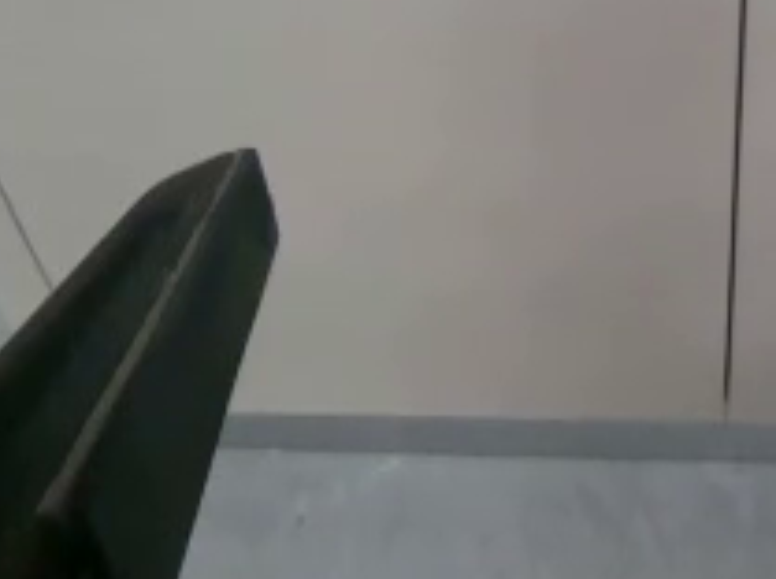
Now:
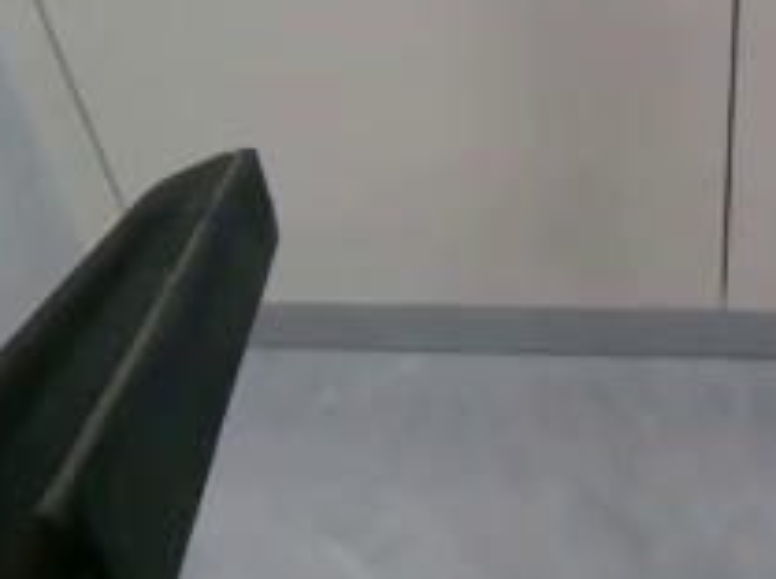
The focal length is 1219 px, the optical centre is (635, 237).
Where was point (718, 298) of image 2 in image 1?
[720, 406]
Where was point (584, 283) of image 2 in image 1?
[573, 395]
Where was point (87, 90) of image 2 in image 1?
[17, 201]
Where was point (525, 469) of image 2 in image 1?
out of view
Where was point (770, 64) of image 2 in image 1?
out of view
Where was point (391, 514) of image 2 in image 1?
out of view
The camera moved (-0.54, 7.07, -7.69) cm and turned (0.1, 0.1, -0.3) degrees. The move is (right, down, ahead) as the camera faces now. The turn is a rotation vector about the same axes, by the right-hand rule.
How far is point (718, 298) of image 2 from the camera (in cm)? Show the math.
Same point in image 1: (720, 406)
Lens distortion: small
Corrected for the turn = (720, 406) rotated by (-0.1, -0.1, 0.3) degrees = (717, 409)
Disparity in y = 409 − 298 = 111 px
Pixels from centre = 409 − 237 = 172 px
Depth = (focal length × move down − pixels from centre × move ahead) / disparity = (1219 × 7.07 − 172 × (-7.69)) / 111 = (8618.33 − (-1322.68)) / 111 = 9941.01 / 111 = 89.6 cm
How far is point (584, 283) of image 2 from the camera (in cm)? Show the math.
Same point in image 1: (573, 395)
Lens distortion: small
Corrected for the turn = (573, 395) rotated by (-0.1, -0.1, 0.3) degrees = (570, 397)
Disparity in y = 397 − 283 = 114 px
Pixels from centre = 397 − 237 = 160 px
Depth = (focal length × move down − pixels from centre × move ahead) / disparity = (1219 × 7.07 − 160 × (-7.69)) / 114 = (8618.33 − (-1230.4)) / 114 = 9848.73 / 114 = 86.4 cm
